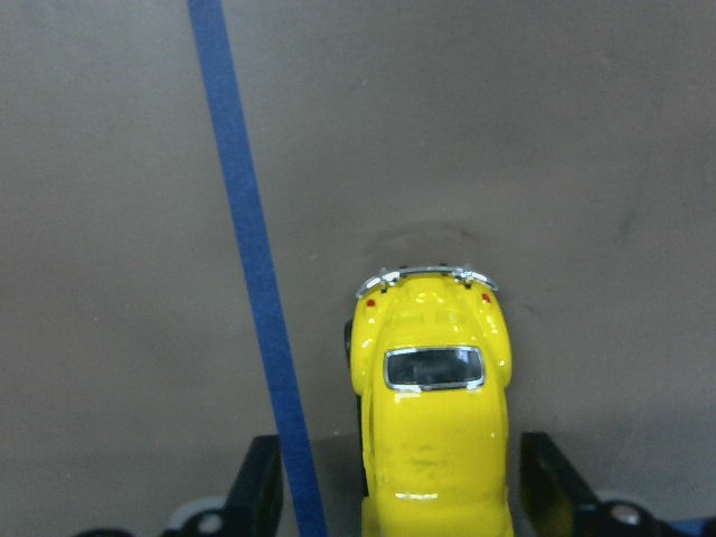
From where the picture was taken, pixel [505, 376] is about 0.14 metres away.
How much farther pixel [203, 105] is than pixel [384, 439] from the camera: 0.03 metres.
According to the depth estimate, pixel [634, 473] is 0.17 metres from the camera.
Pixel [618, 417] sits 0.17 metres from the camera.
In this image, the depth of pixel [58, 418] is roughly 0.18 metres.
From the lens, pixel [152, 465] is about 0.18 metres away.
